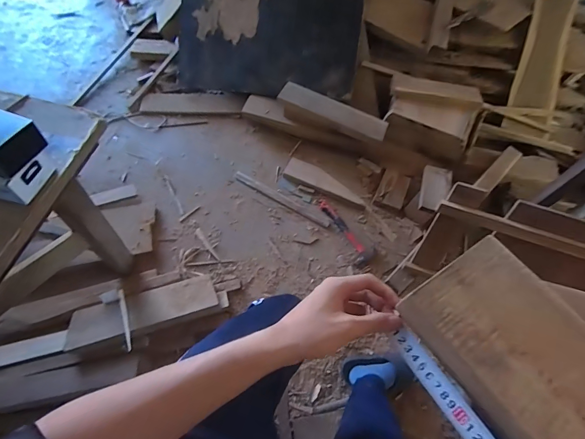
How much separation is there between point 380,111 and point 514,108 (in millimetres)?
752

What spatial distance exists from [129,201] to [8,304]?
0.66 m

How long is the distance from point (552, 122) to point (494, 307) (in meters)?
2.06

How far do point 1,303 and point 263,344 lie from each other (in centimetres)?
78.3

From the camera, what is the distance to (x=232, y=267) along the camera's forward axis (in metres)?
1.30

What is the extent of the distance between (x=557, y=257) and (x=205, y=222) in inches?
55.62

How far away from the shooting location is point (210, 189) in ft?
4.94

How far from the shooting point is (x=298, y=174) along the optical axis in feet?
5.26

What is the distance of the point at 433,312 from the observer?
1.013 ft

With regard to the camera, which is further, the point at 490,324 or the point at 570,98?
the point at 570,98

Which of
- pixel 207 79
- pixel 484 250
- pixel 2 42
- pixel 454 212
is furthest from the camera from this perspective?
pixel 2 42

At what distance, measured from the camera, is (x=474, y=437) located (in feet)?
0.96

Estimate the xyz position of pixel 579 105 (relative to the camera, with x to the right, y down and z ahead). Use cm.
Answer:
(181.0, -71.8, 206.5)

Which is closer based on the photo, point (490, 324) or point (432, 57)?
point (490, 324)

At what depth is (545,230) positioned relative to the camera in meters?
1.01

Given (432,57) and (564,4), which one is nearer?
(432,57)

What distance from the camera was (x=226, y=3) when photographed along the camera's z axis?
66.94 inches

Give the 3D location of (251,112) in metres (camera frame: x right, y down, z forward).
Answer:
(-0.208, -0.543, 1.656)

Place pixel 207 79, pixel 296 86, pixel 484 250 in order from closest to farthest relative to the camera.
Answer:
pixel 484 250 → pixel 296 86 → pixel 207 79

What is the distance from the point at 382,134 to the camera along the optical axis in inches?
62.46

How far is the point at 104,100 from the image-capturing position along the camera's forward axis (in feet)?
5.95

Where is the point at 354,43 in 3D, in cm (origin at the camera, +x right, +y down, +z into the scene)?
(31.1, -88.5, 164.7)

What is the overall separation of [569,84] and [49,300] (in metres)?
3.00
